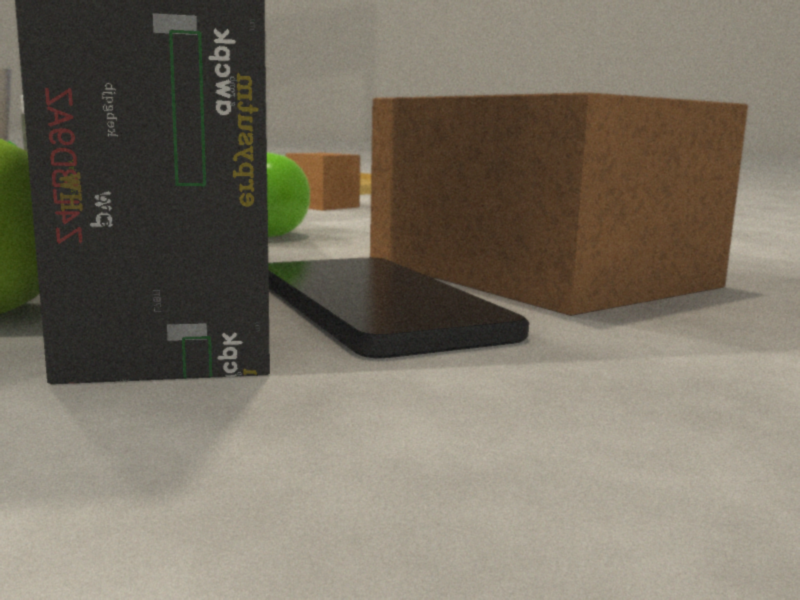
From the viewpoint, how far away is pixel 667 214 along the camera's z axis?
1.095 feet

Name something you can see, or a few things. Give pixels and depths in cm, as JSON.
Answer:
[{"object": "block", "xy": [331, 179], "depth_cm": 66.3}, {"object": "box", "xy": [558, 194], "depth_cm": 30.7}]

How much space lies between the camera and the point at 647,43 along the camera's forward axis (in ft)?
10.440

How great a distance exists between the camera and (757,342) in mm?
278

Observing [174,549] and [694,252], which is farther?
[694,252]

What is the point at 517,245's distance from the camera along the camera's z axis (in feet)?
1.079

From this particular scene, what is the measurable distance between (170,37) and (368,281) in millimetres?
149

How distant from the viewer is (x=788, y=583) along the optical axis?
0.128 meters

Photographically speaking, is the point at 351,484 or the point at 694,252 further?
the point at 694,252

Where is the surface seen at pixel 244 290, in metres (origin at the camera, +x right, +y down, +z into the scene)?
(-0.045, -0.003, 0.219)

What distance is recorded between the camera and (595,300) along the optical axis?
0.316m

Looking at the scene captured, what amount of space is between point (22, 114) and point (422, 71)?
331.6cm

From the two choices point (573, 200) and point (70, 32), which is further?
point (573, 200)

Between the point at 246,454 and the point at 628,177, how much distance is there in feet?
0.690

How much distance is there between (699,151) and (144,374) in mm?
258

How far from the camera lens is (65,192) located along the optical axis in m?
0.203

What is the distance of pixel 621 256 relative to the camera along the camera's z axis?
0.320m

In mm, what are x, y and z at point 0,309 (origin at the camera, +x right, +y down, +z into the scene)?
(-146, 3, 275)
